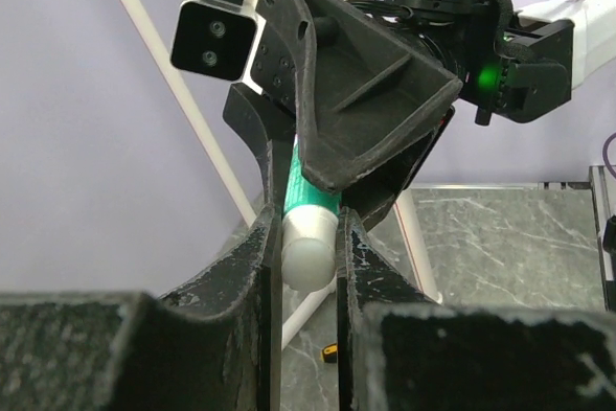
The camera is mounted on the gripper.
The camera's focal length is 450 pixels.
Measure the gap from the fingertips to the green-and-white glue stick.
0.015 m
